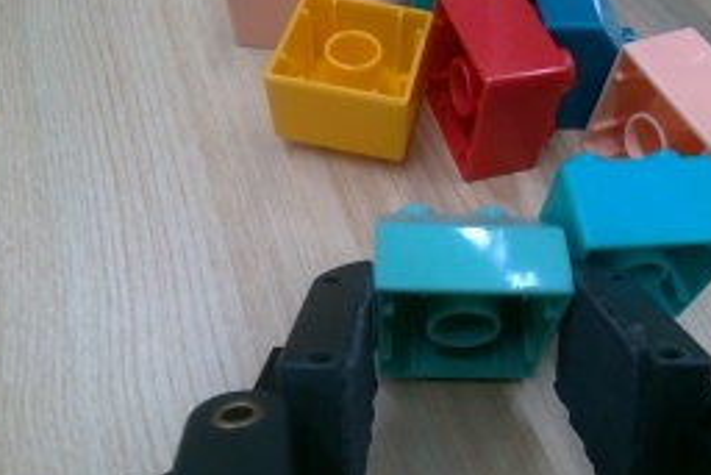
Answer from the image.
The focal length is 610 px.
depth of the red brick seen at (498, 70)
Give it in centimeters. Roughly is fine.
About 12 centimeters from the camera.
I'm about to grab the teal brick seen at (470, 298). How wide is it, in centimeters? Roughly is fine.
3 centimeters wide.
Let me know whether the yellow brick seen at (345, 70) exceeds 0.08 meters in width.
no
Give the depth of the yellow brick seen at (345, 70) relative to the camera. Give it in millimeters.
The yellow brick seen at (345, 70) sits about 134 millimeters away.
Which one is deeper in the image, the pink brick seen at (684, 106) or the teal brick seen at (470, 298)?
The pink brick is the more distant one.
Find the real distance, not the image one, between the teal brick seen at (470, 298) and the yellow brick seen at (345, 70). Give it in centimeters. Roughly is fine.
approx 7 centimeters
